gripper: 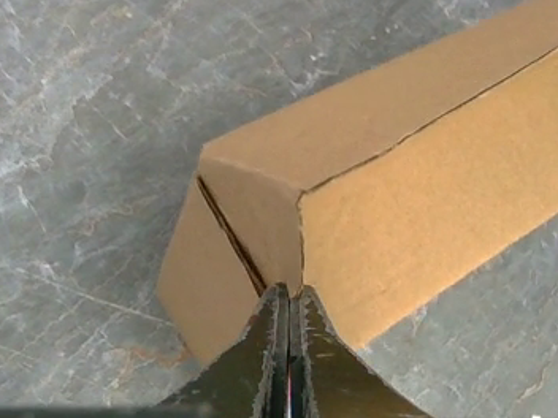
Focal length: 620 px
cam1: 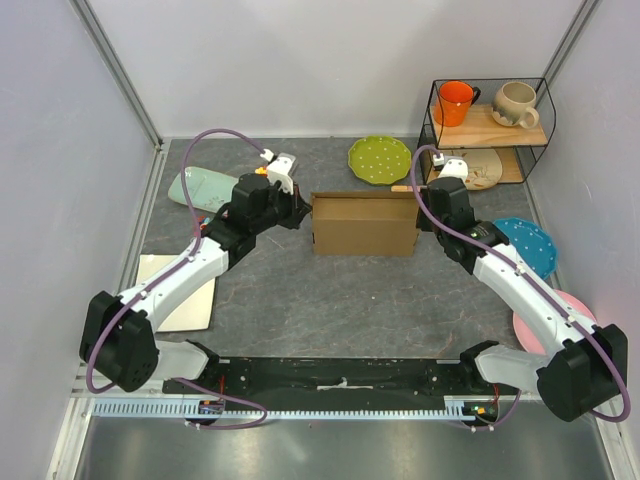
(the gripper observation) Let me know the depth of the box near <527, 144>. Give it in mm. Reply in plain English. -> Close to 208 mm.
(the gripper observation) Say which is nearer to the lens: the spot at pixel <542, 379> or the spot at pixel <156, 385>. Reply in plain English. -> Closer: the spot at pixel <156, 385>
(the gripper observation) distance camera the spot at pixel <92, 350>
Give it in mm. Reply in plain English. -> Estimated at 317 mm.
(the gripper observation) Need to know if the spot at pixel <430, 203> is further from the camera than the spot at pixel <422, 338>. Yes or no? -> No
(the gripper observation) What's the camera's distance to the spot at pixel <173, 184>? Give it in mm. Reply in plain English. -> It's roughly 354 mm from the lens.
